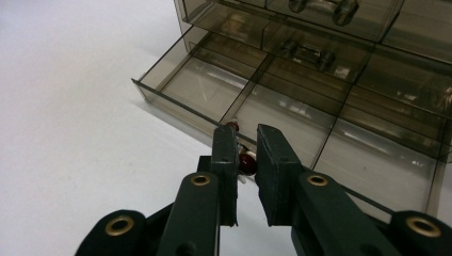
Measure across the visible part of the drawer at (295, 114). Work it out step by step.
True size ≈ 21.9 cm
Edges: (164, 55), (433, 177)
Size in pixels = √((433 − 164)² + (177 − 55)²) = 295 px
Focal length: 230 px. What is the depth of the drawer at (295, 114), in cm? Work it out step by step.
Depth = focal length × true size / size in pixels = 230 × 21.9 / 295 = 17.1 cm
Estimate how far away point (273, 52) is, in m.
0.171
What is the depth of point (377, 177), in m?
0.159
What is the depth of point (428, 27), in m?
0.110
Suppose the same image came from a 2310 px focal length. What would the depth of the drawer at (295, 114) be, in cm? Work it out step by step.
Depth = focal length × true size / size in pixels = 2310 × 21.9 / 295 = 171.5 cm
